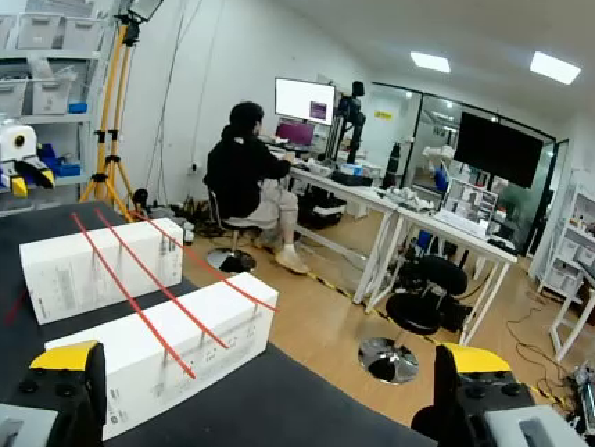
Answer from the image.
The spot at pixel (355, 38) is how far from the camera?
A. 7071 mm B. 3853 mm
B
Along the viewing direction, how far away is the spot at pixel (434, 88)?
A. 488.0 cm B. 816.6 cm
A
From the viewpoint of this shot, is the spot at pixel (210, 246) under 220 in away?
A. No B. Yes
B
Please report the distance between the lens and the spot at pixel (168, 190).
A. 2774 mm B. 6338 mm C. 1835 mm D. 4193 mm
A
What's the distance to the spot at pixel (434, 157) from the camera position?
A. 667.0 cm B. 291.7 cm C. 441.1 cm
B
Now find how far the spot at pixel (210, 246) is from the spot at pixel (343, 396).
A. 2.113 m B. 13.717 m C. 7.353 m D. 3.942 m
A
